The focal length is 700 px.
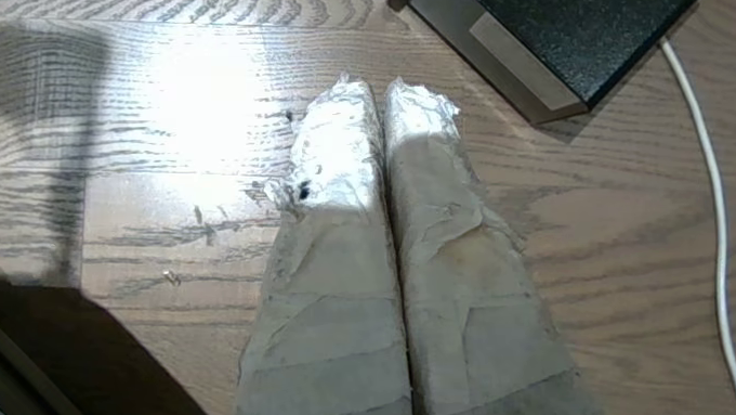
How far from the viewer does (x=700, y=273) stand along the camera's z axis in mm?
627

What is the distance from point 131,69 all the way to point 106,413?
0.961 feet

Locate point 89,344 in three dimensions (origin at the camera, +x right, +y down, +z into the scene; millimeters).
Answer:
(-238, 115, 590)

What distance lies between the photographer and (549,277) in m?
0.617

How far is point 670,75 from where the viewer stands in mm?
620

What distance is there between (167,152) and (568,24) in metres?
0.338

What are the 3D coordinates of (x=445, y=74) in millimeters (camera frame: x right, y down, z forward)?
(65, -116, 606)

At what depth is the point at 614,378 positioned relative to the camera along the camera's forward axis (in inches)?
24.59

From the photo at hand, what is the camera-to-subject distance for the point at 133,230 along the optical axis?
23.22 inches

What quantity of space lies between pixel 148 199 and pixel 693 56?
1.600 ft

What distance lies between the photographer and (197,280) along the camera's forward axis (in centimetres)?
59.4

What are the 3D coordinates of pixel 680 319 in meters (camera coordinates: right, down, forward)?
(0.265, 0.094, 0.627)

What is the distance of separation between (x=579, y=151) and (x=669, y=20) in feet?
0.537

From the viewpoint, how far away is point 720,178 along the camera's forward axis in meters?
0.624

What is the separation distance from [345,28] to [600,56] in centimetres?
22.4

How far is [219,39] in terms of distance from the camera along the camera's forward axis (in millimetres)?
591

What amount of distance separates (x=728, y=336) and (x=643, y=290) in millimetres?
79

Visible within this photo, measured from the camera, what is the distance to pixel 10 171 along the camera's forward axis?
1.907 feet
